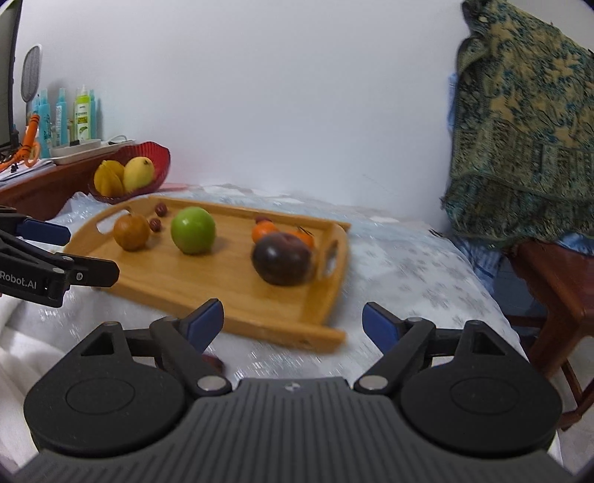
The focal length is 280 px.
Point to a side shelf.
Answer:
[77,176]

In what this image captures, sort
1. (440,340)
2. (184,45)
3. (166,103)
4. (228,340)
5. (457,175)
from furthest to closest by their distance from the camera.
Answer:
(166,103) → (184,45) → (457,175) → (228,340) → (440,340)

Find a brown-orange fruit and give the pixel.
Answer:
(131, 231)

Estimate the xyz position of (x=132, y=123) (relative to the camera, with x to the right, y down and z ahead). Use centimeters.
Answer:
(-53.2, -37.1, 73.7)

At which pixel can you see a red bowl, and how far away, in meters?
(160,156), 0.614 meters

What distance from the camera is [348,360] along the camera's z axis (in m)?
0.22

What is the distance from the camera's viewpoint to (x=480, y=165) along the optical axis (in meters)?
0.47

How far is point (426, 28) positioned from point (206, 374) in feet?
2.60

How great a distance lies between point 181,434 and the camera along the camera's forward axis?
0.128 ft

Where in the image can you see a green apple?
(193, 230)

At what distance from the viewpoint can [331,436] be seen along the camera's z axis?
1.62 inches

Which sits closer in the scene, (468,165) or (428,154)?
(468,165)

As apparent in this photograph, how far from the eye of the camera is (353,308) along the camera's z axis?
11.11 inches

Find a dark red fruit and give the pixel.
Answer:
(215, 362)

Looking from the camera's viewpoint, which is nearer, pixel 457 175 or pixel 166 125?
pixel 457 175

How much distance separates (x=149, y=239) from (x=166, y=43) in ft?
2.17

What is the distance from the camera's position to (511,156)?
467 millimetres

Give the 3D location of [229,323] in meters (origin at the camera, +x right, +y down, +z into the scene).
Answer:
(-0.054, 0.072, 0.220)

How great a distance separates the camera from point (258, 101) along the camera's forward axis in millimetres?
658

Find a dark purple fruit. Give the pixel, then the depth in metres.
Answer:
(282, 262), 0.279 metres

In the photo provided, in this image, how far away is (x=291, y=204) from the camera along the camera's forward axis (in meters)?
0.62

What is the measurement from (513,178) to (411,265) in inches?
15.53

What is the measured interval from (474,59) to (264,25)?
0.53 m
